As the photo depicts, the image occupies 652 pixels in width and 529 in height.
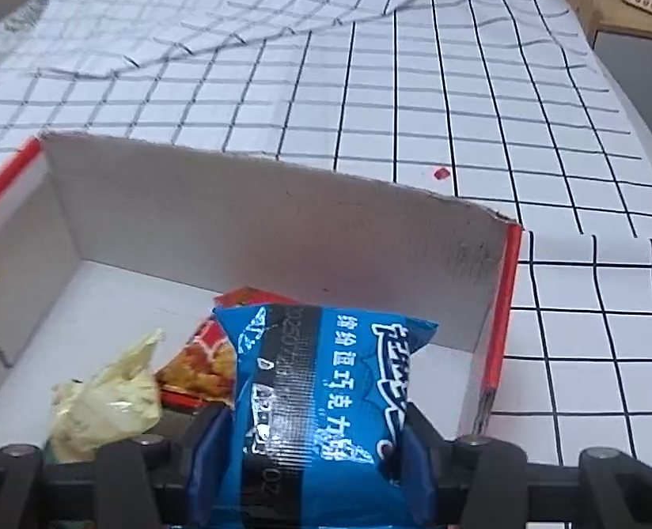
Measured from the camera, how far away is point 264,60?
1.943 feet

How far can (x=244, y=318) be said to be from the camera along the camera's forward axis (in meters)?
0.150

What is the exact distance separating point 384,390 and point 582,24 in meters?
0.681

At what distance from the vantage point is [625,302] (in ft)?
1.218

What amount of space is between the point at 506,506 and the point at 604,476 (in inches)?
0.77

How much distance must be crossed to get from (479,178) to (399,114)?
10.6 cm

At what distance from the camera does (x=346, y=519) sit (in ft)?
0.395

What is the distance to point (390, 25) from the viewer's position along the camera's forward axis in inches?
25.43

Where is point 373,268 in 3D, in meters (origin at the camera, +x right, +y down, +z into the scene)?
(0.026, 0.002, 0.322)

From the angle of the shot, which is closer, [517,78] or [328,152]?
[328,152]

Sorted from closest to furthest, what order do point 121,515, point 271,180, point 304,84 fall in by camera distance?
point 121,515 < point 271,180 < point 304,84

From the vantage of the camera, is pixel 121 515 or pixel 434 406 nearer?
pixel 121 515

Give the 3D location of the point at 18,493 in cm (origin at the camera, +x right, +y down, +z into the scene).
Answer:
(-4.5, 3.3, 7.3)

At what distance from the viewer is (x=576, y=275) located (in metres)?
0.387

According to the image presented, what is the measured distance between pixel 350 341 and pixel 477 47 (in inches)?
22.29

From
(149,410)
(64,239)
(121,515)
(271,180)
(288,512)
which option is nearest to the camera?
(121,515)

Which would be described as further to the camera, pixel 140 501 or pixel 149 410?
pixel 149 410

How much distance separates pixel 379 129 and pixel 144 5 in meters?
0.401

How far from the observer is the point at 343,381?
133mm

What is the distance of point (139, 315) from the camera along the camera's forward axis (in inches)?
14.42

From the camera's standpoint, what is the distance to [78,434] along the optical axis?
25.1 centimetres

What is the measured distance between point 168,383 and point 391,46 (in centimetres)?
47.0

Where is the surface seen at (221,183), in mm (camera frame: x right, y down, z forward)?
(-56, -44, 313)
